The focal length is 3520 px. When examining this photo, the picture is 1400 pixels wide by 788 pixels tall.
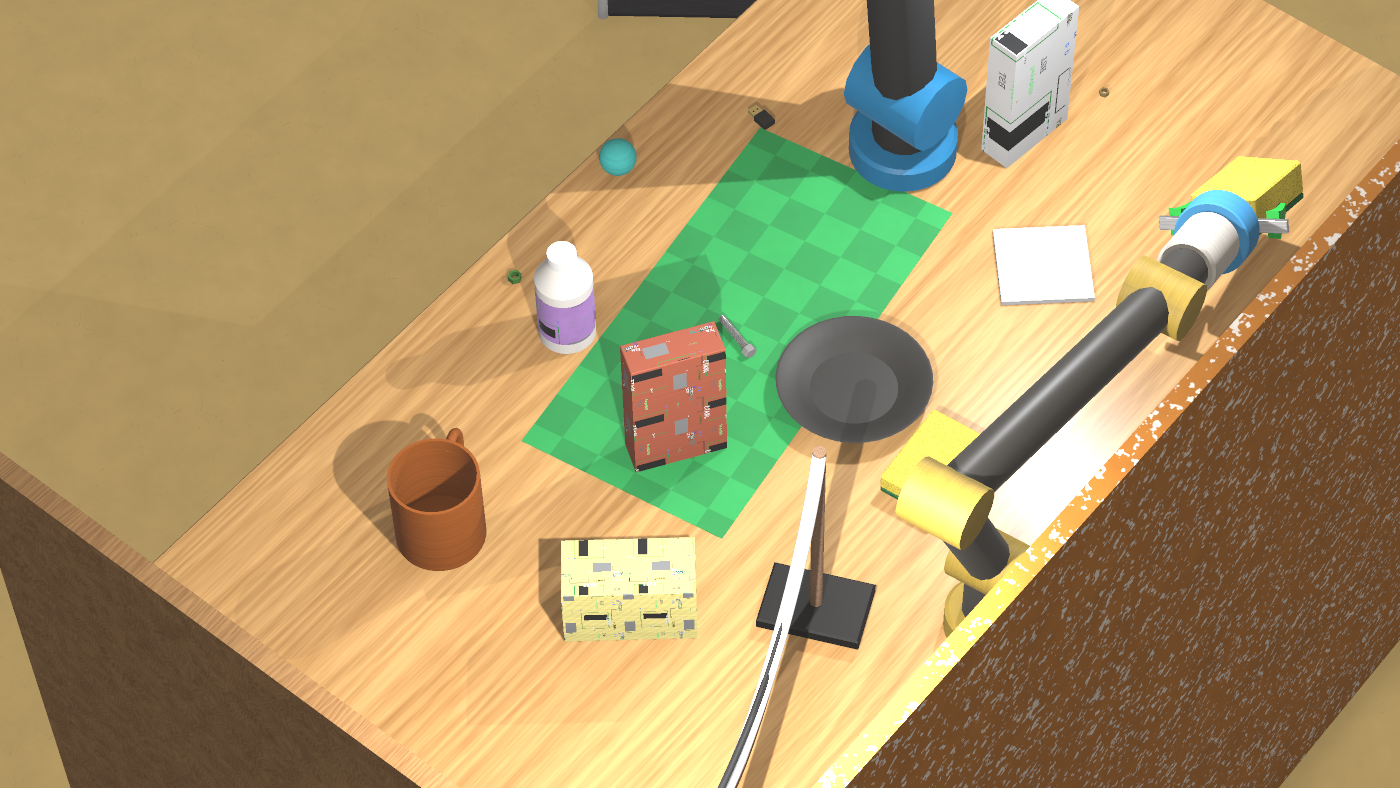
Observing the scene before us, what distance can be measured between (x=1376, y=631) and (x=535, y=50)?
142.1cm

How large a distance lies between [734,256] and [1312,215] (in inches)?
23.91

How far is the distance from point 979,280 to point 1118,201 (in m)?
0.183

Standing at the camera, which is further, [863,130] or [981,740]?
[863,130]

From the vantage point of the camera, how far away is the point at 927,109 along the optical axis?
11.864 ft

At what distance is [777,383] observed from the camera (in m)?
3.546

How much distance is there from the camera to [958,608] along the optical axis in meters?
3.368

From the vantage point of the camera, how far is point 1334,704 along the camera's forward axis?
4.063m

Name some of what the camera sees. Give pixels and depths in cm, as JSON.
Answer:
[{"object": "box", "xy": [628, 589], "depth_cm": 333.1}]

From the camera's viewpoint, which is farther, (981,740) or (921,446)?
(921,446)

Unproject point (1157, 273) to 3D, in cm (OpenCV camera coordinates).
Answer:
(43.0, -11.3, 331.0)

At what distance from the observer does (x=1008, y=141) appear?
12.128 feet

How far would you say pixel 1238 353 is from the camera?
2981mm

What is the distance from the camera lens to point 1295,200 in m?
3.554

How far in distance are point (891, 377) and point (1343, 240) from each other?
25.04 inches

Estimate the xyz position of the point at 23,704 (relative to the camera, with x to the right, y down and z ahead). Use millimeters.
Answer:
(-796, 365, 4146)

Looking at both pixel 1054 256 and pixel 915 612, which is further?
pixel 1054 256

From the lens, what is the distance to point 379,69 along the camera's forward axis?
472.1 centimetres
